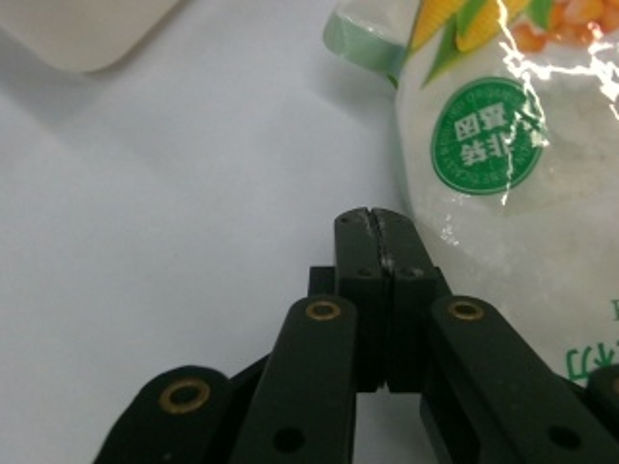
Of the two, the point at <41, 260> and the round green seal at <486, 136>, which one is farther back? That would be the point at <41, 260>.
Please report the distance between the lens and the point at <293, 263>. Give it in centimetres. 12.9 centimetres from the camera.
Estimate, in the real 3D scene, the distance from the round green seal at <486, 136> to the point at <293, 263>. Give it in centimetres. Estimated: 6.7 centimetres.
